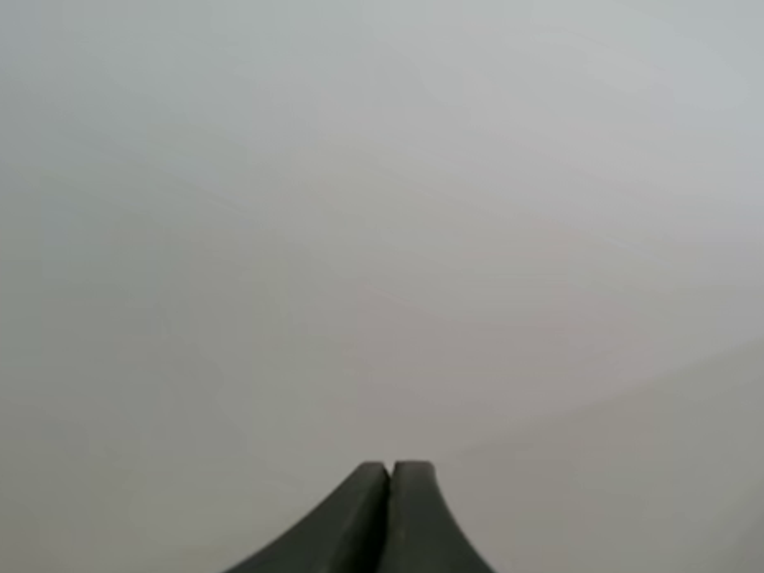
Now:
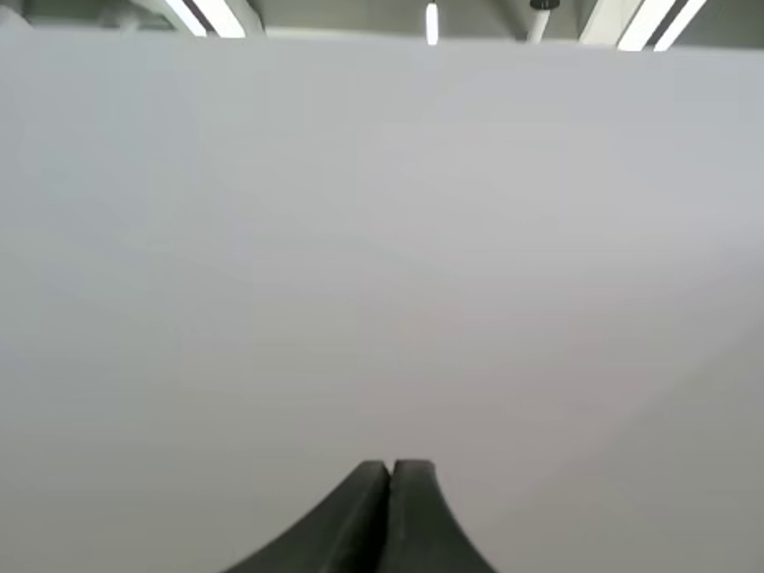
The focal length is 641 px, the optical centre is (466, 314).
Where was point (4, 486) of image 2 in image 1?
out of view
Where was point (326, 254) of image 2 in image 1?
[252, 96]
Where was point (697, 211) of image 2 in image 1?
[760, 180]
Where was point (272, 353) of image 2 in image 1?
[151, 214]
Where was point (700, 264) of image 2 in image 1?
[737, 248]
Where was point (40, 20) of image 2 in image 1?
out of view
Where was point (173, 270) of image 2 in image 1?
[15, 55]
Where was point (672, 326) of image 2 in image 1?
[674, 314]
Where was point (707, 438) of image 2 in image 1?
[664, 447]
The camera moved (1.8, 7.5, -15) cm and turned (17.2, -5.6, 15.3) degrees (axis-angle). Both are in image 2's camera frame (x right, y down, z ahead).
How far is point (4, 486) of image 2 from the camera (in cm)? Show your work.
Same point in image 1: out of view, so can't triangulate
Estimated depth ≈ 55.6 cm
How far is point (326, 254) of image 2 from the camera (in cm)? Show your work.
Same point in image 1: (252, 96)
Lens distortion: small
Corrected for the turn = (252, 96) rotated by (-17.2, 5.6, -15.3) degrees = (305, 348)
Disparity in y = 348 − 254 = 94 px
Pixels from centre = 348 − 314 = 34 px
Depth = (focal length × move down − pixels from centre × move ahead) / disparity = (641 × 7.5 − 34 × (-15)) / 94 = (4807.5 − (-510)) / 94 = 5317.5 / 94 = 56.6 cm
